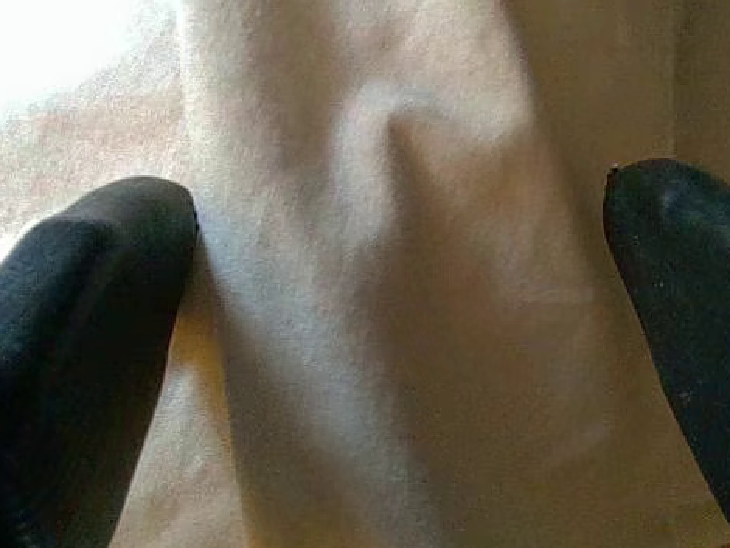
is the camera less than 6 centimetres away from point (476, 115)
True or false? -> false
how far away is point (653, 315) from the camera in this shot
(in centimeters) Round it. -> About 9 centimetres from the camera.
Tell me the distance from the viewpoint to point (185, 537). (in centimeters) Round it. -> That's 10 centimetres.
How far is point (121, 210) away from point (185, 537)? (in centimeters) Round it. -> I'd say 5 centimetres.
